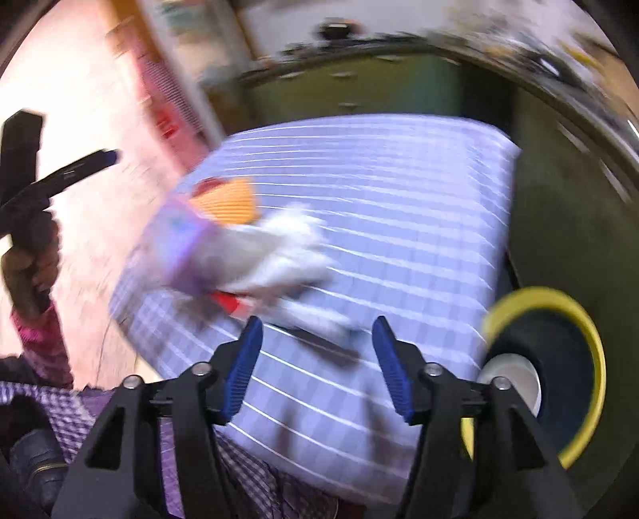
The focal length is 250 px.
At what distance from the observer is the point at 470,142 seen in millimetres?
332

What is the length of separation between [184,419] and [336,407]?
0.160 meters

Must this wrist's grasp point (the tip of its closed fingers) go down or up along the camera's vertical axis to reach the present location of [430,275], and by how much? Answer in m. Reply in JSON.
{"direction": "up", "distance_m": 0.023}

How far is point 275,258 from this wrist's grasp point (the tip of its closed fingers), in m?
0.106

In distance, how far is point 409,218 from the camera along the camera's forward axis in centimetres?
27.6

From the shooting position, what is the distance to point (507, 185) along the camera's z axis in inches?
11.54

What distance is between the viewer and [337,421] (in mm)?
172

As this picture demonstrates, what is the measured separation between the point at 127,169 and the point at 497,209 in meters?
1.373

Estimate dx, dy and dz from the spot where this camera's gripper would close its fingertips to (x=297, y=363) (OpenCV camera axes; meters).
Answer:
(-0.019, 0.058, 0.083)

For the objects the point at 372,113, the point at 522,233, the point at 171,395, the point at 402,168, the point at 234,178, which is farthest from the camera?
the point at 372,113

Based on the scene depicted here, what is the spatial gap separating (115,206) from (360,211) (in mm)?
1137

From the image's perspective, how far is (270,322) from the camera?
0.239 meters

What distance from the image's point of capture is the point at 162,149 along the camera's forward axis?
1034mm

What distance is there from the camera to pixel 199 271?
0.691 ft

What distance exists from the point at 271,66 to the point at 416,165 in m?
1.573

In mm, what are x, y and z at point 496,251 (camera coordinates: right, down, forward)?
(217, -12, 238)

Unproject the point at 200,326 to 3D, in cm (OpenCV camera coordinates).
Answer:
(-14.1, 7.9, 26.7)

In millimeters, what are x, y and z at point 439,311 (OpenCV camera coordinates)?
(113, 45, 203)

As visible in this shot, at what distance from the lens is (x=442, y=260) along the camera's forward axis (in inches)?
9.14

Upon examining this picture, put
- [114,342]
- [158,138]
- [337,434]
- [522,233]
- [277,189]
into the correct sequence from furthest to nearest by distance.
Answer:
1. [158,138]
2. [114,342]
3. [522,233]
4. [277,189]
5. [337,434]

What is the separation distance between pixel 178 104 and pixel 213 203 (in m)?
1.113

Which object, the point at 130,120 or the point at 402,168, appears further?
the point at 130,120

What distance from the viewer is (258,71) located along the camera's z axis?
1.300m

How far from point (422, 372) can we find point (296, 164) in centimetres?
41.6

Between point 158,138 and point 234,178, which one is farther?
point 158,138

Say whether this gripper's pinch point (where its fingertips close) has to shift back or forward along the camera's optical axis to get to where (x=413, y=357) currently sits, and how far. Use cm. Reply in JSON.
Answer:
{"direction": "back", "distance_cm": 4.5}

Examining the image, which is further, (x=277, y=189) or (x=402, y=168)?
(x=277, y=189)
